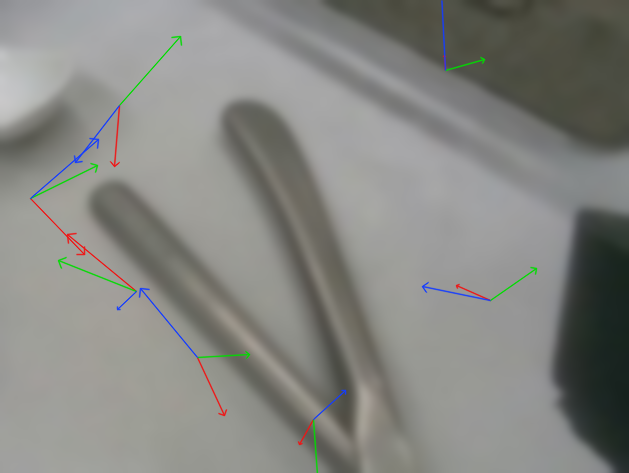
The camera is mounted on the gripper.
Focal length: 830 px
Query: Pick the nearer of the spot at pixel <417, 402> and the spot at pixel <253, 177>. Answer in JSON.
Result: {"estimate": "spot at pixel <417, 402>"}
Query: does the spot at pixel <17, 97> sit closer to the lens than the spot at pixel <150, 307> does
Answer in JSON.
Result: {"estimate": false}
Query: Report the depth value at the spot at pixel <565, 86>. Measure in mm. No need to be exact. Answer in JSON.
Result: {"estimate_mm": 235}
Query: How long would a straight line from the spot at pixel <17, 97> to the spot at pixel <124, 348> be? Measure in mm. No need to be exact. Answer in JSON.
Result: {"estimate_mm": 100}
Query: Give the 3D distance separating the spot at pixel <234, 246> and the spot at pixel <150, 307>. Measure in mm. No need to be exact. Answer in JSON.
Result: {"estimate_mm": 29}
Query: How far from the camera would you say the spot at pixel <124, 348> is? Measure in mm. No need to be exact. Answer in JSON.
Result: {"estimate_mm": 210}
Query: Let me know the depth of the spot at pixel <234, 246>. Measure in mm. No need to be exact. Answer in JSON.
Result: {"estimate_mm": 229}
